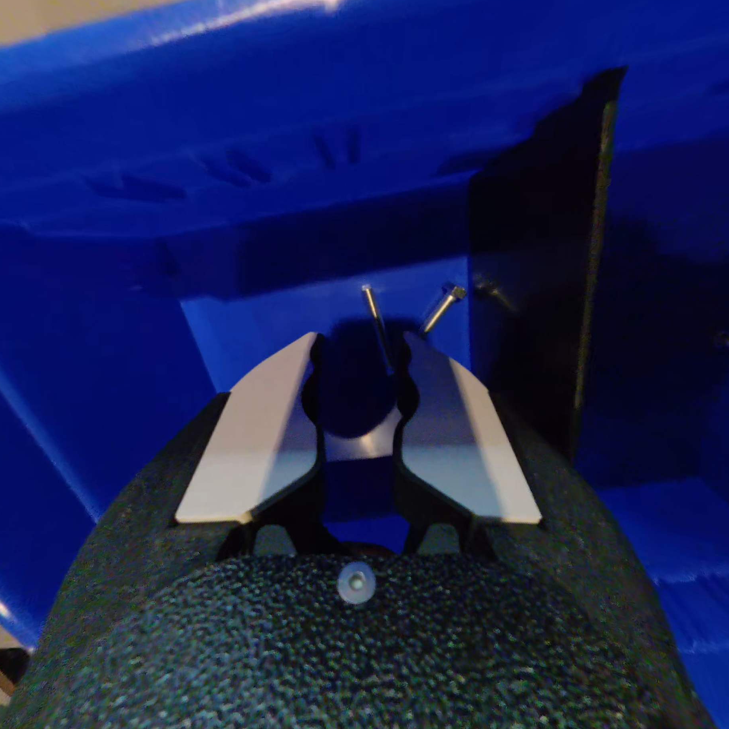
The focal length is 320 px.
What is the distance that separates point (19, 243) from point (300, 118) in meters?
0.087

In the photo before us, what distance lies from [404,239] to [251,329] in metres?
0.081

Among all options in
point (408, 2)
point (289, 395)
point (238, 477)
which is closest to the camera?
point (408, 2)

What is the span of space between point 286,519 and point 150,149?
7.5 cm

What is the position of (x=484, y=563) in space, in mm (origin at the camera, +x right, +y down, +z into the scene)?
(20, 33, 53)

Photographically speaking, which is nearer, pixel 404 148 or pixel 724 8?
pixel 724 8

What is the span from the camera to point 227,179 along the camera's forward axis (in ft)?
0.255

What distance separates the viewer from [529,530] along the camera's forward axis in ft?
0.203

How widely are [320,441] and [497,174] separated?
9.7 centimetres

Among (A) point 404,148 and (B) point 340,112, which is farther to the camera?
(A) point 404,148

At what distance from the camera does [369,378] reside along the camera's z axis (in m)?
0.164

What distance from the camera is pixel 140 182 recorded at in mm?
69

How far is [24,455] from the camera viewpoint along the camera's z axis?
0.080 m

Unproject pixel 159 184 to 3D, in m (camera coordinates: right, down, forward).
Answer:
(-0.046, -0.041, 0.072)

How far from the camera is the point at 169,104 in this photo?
4.5 cm

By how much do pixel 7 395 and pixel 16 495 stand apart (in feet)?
0.080

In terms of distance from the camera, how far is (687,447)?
0.185 m

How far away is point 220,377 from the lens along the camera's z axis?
163mm

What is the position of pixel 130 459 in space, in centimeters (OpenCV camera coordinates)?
(-8.0, 3.3, 11.0)

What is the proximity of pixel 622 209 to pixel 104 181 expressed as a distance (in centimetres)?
17.5

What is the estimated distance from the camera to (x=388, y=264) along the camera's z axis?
141mm

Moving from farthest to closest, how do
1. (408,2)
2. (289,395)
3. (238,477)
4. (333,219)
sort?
(333,219), (289,395), (238,477), (408,2)

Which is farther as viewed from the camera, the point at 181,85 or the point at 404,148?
the point at 404,148
